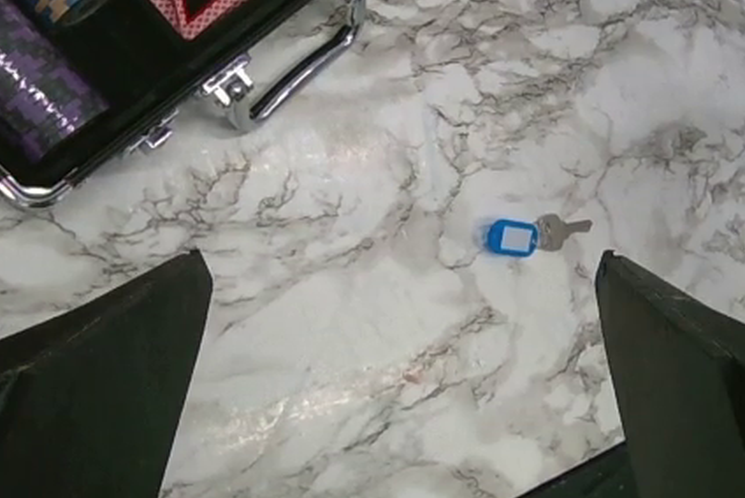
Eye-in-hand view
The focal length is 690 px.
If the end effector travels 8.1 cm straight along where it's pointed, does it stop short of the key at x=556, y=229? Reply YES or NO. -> YES
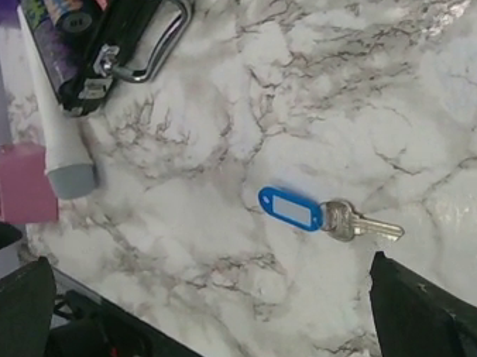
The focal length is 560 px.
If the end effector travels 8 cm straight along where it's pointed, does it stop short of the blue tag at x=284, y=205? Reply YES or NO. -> YES
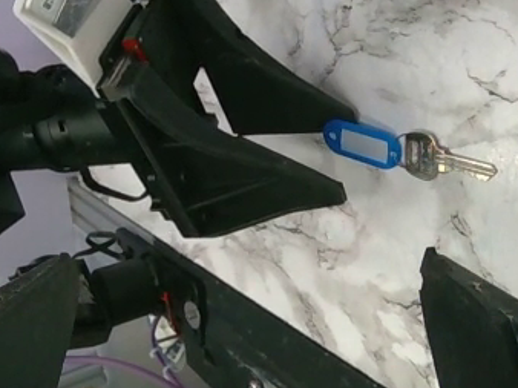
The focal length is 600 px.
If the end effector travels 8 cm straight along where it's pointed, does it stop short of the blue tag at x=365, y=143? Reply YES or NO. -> YES
